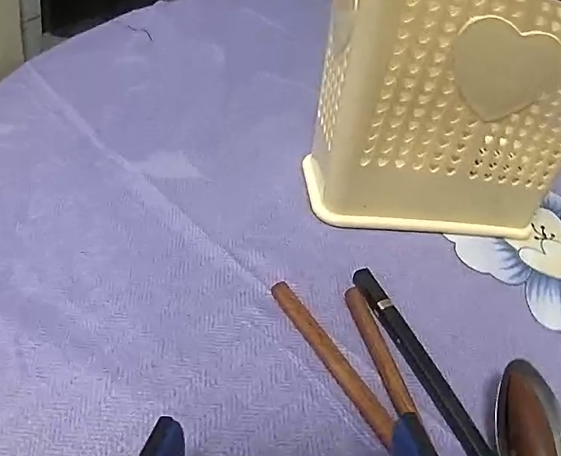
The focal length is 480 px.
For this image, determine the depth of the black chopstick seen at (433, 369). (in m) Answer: About 0.18 metres from the camera.
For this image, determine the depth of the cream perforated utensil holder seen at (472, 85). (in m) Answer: About 0.19 metres from the camera.
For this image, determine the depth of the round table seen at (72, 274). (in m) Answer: About 0.19 metres from the camera.
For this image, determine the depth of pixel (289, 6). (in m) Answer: About 0.53 metres from the camera.
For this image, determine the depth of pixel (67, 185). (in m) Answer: About 0.24 metres from the camera.
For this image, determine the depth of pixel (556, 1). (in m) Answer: About 0.16 metres from the camera.
